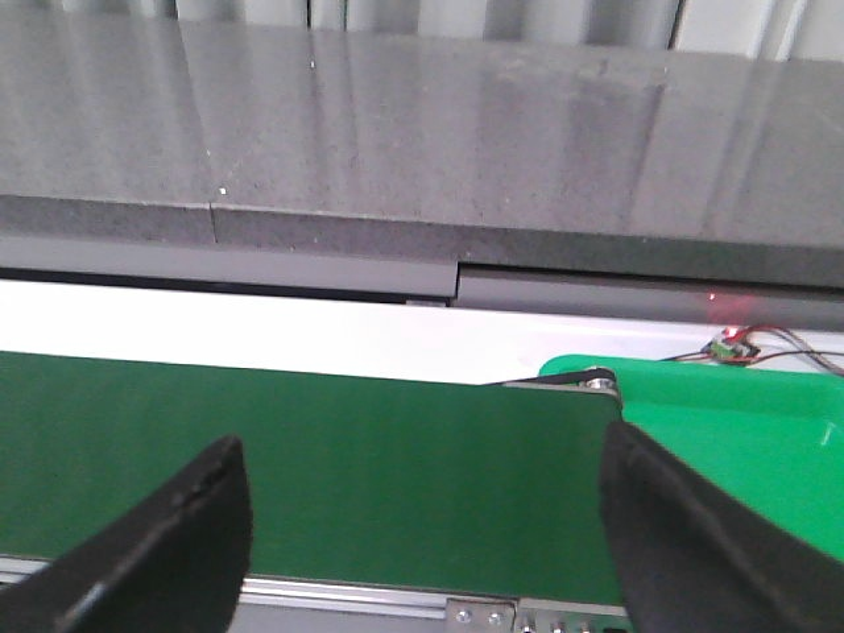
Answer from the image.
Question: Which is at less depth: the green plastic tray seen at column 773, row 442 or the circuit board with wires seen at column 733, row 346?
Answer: the green plastic tray

